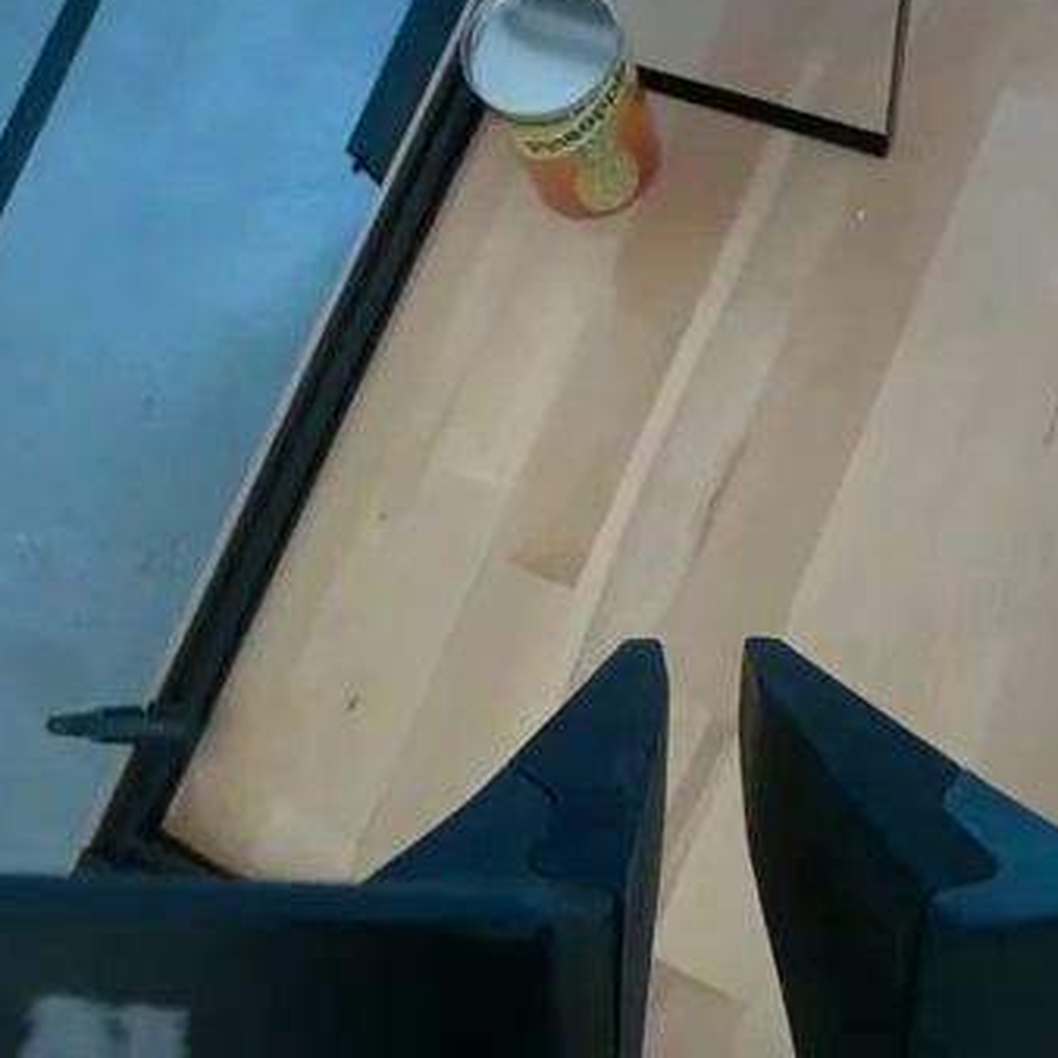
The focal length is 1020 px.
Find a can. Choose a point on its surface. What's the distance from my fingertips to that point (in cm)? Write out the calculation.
Where the fingertips would meet: at (694, 681), depth ≈ 11.0 cm
Can: at (552, 76), depth ≈ 41.5 cm
Forward = object depth − fingertip depth = 41.5 − 11.0 = 30.5 cm
Right of the fingertips ≈ -3.0 cm
Down from the fingertips ≈ -19.5 cm
Total distance = √(forward² + right² + down²) = √(30.5² + (-3.0)² + (-19.5)²) = 36.3 cm
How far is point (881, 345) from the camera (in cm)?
46.3
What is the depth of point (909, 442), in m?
0.453
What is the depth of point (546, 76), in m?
0.416
